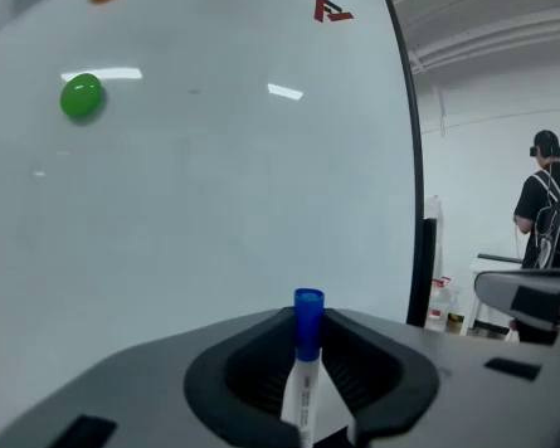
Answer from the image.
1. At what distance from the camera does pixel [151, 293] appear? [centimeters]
~11.2 centimeters
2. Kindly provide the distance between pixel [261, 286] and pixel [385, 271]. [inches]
~5.8 inches
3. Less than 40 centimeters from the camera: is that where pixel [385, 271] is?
yes
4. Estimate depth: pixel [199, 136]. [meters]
~0.118 meters
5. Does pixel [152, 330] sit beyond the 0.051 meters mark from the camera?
yes
